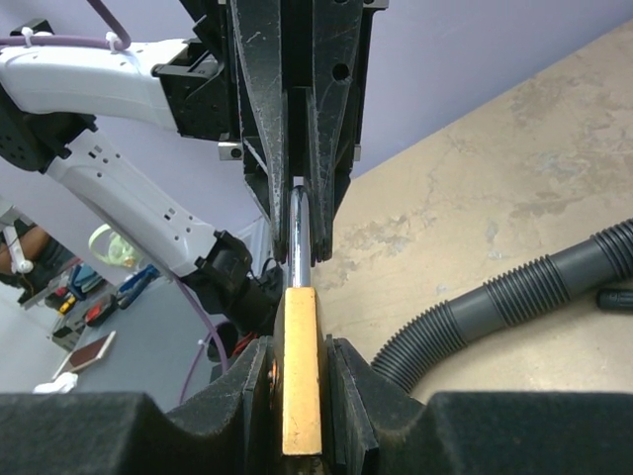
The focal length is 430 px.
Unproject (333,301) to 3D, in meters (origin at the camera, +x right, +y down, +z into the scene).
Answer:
(0.023, 0.086, 0.582)

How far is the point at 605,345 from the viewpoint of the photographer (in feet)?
1.150

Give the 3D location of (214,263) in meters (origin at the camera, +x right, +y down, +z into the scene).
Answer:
(-0.129, 0.033, 0.535)

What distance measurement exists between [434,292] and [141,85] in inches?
14.30

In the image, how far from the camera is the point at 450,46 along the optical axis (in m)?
0.683

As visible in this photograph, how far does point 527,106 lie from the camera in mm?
641

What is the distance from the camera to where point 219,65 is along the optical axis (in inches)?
11.93

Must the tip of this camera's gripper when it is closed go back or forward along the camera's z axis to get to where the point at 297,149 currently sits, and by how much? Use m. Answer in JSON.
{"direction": "forward", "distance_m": 0.042}

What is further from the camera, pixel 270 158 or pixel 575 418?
pixel 270 158

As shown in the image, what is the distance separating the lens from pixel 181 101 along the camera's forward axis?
0.327 metres

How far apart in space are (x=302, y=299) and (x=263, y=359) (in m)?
0.019

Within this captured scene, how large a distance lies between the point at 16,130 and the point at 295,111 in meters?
0.350

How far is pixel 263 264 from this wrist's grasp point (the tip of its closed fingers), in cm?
59.3

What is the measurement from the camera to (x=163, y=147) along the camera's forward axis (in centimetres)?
78.9

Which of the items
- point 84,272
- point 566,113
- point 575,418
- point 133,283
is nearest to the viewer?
point 575,418

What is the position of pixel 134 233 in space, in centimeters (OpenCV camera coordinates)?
(-21.4, -0.5, 49.6)

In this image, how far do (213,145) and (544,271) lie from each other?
1.967 ft

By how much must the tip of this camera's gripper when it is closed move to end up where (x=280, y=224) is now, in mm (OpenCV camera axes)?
(-9, -43, 27)

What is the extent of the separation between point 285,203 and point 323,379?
86 mm

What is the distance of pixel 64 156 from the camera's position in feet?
1.423

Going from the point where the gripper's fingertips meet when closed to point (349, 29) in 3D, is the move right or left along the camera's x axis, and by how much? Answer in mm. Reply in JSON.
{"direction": "right", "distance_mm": 20}

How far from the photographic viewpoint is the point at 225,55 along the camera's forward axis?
0.213m

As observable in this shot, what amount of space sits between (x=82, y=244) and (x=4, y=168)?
0.231 meters

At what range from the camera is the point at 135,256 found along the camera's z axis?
999mm

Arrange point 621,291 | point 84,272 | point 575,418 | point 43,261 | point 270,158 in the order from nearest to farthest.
point 575,418
point 270,158
point 621,291
point 84,272
point 43,261

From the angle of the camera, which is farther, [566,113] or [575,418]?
[566,113]

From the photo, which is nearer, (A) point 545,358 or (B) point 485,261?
(A) point 545,358
